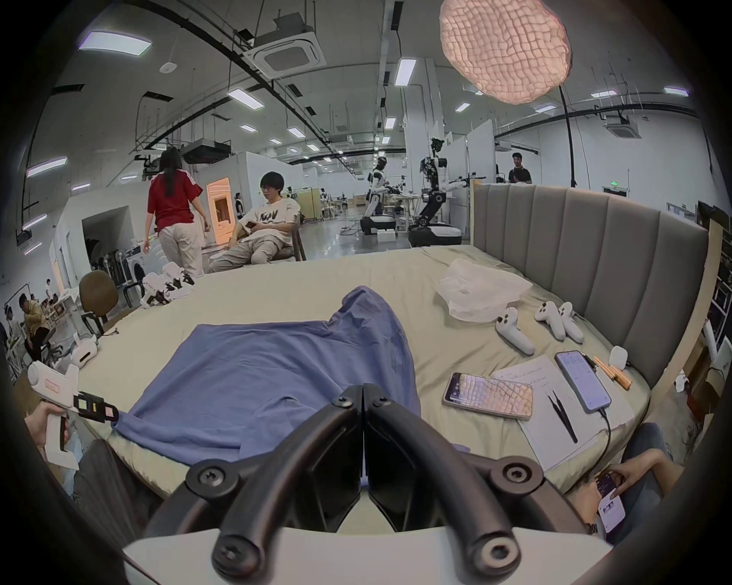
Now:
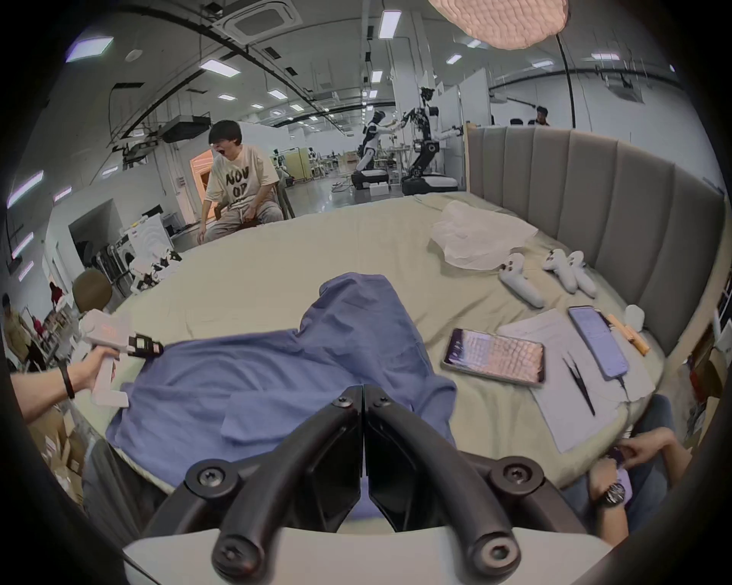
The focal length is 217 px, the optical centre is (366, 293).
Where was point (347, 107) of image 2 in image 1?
[360, 152]
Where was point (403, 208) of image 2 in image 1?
[412, 260]
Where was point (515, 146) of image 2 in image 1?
[516, 204]
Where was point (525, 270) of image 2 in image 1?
[519, 323]
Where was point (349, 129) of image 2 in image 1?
[360, 173]
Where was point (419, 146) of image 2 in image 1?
[427, 196]
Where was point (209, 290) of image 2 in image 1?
[227, 319]
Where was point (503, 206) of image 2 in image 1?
[503, 260]
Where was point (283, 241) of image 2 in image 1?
[299, 283]
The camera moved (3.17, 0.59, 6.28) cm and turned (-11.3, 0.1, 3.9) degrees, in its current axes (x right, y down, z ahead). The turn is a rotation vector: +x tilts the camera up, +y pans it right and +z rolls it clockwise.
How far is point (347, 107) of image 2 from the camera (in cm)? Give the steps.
In image 1: (360, 152)
Lens distortion: too large to triangulate
Estimated depth ≈ 542.2 cm
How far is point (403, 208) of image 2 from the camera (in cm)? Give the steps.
In image 1: (412, 260)
Lens distortion: small
With the camera's turn undone = (412, 260) rotated by (11.3, -0.1, -3.9) degrees = (410, 211)
Parallax in x = 410 − 403 = 7 px, too small to triangulate
Estimated depth ≈ 86.8 cm
